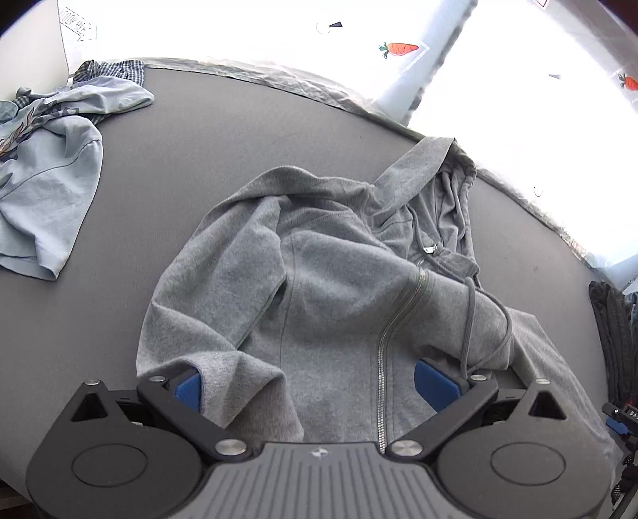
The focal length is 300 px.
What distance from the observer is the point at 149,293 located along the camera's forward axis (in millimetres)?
231

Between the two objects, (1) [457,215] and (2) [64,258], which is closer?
(2) [64,258]

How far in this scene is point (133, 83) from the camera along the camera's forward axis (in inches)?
13.28

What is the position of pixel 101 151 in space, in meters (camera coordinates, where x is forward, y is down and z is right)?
(0.272, -0.176, -0.273)

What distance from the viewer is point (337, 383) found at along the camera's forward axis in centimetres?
23.3

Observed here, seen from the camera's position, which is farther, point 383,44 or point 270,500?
point 383,44

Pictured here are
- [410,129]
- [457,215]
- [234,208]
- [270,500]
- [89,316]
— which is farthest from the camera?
[410,129]

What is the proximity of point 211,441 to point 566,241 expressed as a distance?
2.476 feet

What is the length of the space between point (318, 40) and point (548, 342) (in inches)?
25.29

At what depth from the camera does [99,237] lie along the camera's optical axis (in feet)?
0.781

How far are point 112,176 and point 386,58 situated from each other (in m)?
0.487

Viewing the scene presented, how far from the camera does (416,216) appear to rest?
1.124 ft

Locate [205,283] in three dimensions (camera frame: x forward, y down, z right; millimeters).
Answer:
(250, -7, -98)

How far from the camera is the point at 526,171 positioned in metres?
0.501

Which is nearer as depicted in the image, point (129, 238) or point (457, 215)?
point (129, 238)

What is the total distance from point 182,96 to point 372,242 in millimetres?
391

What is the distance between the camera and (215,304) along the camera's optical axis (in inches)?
9.62

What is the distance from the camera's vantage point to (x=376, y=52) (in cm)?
40.4

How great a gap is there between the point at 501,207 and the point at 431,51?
12.20 inches

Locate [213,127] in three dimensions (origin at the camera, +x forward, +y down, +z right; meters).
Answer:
(0.349, -0.226, -0.143)

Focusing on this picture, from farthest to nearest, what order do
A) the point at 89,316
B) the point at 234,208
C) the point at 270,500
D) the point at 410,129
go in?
the point at 410,129 → the point at 234,208 → the point at 89,316 → the point at 270,500

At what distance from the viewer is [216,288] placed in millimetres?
250

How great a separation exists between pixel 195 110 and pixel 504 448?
1.606 ft
